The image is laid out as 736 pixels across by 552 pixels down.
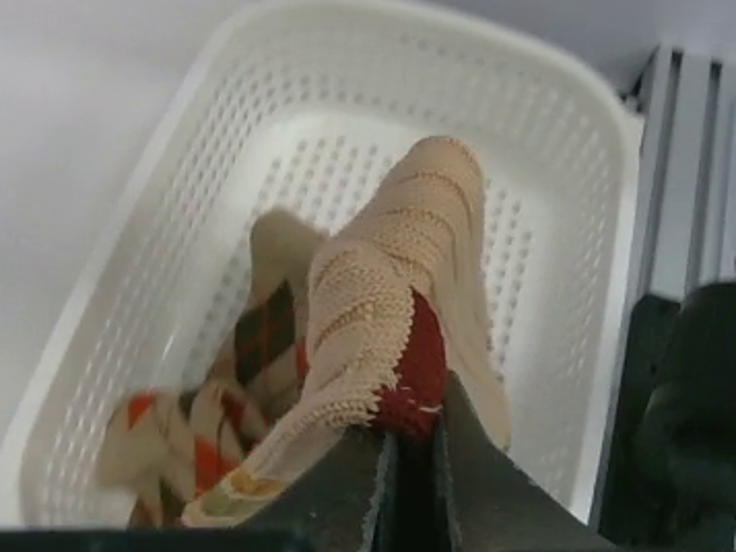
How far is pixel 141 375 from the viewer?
0.419 metres

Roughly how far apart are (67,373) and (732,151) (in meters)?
0.437

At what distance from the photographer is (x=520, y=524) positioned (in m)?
0.080

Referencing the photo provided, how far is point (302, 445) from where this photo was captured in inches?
4.35

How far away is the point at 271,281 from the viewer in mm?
430

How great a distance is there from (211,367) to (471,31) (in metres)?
0.233

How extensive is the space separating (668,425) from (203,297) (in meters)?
0.255

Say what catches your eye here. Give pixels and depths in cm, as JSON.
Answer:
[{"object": "tan sock", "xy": [396, 277], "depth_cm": 13.1}, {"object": "white basket", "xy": [374, 17], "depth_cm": 46.1}]

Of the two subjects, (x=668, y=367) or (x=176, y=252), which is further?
(x=176, y=252)

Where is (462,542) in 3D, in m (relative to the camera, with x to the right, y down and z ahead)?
(0.009, 0.025, 0.075)

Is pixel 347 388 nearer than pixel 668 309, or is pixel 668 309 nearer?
pixel 347 388

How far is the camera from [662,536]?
406 mm

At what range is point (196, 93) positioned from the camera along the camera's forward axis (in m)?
0.421

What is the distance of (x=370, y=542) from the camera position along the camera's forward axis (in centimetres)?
7.5

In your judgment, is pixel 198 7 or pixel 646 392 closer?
pixel 646 392

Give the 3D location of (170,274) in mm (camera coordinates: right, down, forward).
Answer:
(-104, 0, 435)

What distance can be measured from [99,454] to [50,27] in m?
0.303

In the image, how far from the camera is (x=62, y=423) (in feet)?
1.172
